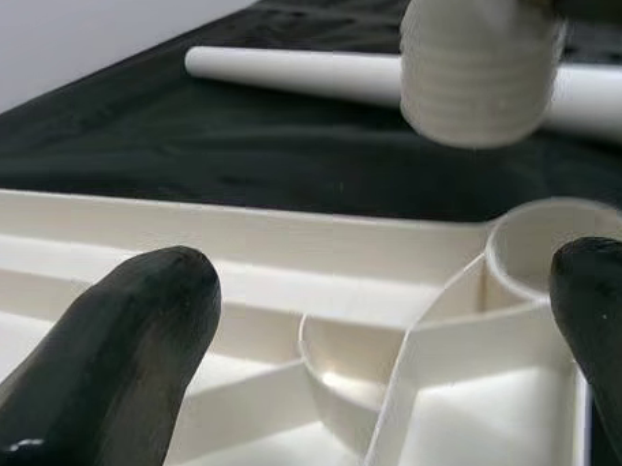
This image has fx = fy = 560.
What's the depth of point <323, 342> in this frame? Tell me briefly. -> Estimated at 22.0cm.
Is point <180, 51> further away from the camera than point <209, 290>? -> Yes
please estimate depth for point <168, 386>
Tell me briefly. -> Depth: 8.0cm.
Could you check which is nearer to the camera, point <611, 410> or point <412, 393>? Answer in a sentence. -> Point <611, 410> is in front.
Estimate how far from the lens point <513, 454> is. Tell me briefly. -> About 17.3cm.
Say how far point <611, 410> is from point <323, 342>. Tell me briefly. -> Approximately 14.7cm.
